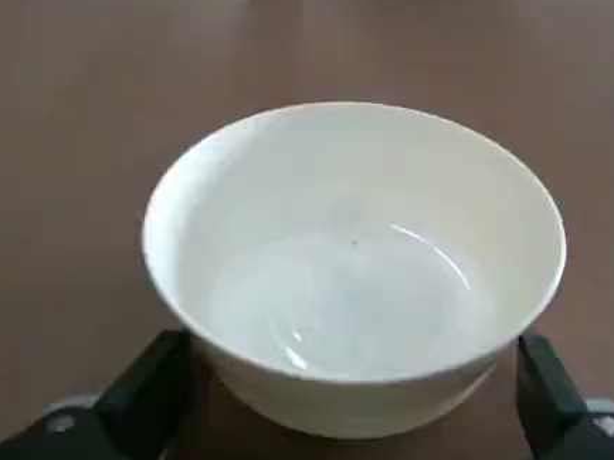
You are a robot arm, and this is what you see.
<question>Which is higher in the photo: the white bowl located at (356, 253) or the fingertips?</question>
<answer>the white bowl located at (356, 253)</answer>
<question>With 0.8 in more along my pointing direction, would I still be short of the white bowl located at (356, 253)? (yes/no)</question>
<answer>yes</answer>
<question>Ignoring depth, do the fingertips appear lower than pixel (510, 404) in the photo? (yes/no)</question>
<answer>no</answer>
